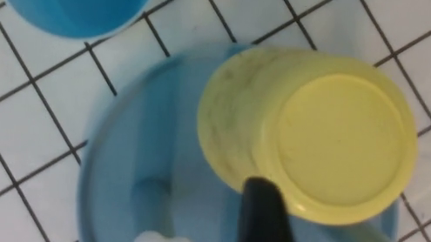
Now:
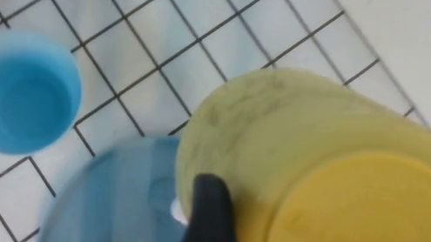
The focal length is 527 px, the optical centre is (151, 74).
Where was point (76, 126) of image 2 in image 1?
[147, 16]
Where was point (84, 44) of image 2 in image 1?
out of view
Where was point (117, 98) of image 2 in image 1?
out of view
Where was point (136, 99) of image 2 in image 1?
out of view
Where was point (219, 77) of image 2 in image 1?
out of view
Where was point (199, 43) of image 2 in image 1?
out of view
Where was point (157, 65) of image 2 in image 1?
out of view
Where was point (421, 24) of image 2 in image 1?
out of view
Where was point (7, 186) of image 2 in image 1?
[61, 81]
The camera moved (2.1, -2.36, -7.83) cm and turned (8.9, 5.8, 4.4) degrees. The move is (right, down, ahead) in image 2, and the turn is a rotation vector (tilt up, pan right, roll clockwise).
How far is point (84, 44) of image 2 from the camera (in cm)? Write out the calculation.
Same point in image 1: out of view, so can't triangulate
Depth by eye ≈ 41.0 cm
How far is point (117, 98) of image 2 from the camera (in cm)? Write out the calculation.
Same point in image 1: out of view, so can't triangulate
Depth by eye ≈ 40.7 cm
